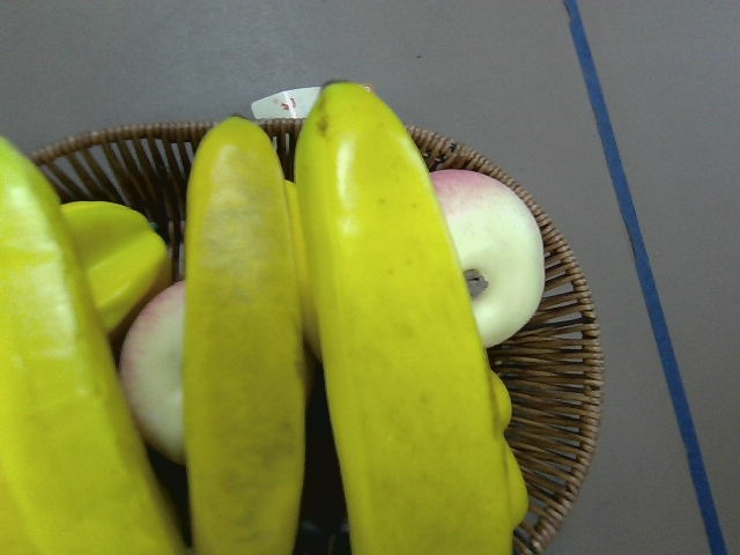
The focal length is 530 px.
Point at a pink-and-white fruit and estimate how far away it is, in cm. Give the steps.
Location: (494, 230)
Edges: (475, 172), (523, 325)
Size in pixels = √((523 - 475)² + (325 - 172)²) = 160 px
Actual size ≈ 6.8 cm
Depth = focal length · actual size / size in pixels = 530 · 6.8 / 160 = 22.5 cm
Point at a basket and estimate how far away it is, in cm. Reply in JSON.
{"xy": [134, 167], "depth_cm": 24.6}
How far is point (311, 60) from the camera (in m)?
0.31
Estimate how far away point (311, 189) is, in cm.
13.2
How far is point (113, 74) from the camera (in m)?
0.29
